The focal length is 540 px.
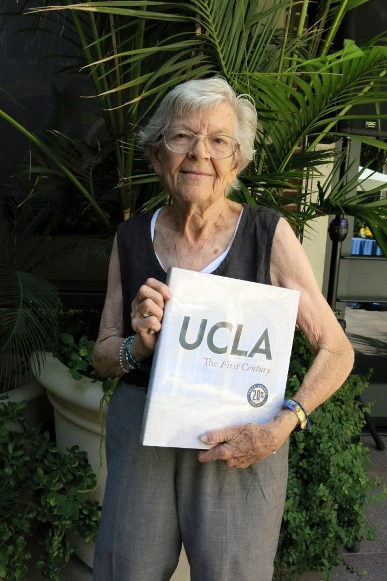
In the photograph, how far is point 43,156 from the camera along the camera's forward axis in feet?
10.2

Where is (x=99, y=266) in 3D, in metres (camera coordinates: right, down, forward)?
(-0.62, -0.16, 3.52)

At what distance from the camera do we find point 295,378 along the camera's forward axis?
224 centimetres

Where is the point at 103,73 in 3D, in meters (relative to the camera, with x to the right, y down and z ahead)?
(-0.40, -0.96, 2.37)

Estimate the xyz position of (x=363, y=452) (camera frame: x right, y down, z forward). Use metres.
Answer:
(0.75, 0.72, 2.39)

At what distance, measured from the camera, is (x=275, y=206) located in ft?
7.35

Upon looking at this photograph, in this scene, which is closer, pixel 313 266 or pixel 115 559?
pixel 115 559

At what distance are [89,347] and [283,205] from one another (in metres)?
1.21

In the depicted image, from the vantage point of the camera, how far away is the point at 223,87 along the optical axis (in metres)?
1.37

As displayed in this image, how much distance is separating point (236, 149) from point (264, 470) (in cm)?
83

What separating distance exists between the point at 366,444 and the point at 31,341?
7.75ft

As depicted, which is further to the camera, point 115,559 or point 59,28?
point 59,28

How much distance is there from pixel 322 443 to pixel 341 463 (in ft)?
0.35

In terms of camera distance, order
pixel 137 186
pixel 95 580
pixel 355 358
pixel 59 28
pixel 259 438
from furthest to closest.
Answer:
1. pixel 355 358
2. pixel 59 28
3. pixel 137 186
4. pixel 95 580
5. pixel 259 438

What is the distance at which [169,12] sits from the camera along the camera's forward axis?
2.42 metres

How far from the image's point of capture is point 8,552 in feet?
6.95

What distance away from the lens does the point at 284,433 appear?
126cm

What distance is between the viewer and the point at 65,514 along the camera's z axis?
2.13 m

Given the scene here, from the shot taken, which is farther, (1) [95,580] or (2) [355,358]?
(2) [355,358]

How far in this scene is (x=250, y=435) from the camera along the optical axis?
1230 mm

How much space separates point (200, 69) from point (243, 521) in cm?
164

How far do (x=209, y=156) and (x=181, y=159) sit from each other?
2.9 inches

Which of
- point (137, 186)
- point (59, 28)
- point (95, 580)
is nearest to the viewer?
point (95, 580)
